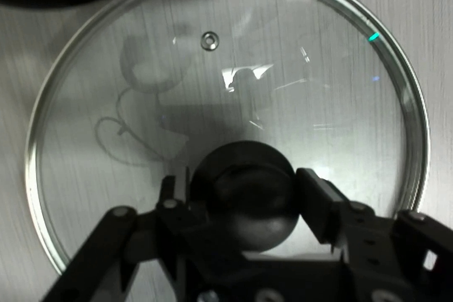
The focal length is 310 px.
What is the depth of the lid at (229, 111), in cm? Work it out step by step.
True size ~ 24.4 cm
Endpoints: (27, 145), (416, 80)
Apparent size = sqrt((416 - 27)**2 + (145 - 80)**2) = 394 px
Depth = focal length * true size / apparent size = 310 * 24.4 / 394 = 19.2 cm
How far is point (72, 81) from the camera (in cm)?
18.1
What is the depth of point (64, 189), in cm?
19.4
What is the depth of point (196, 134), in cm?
19.2
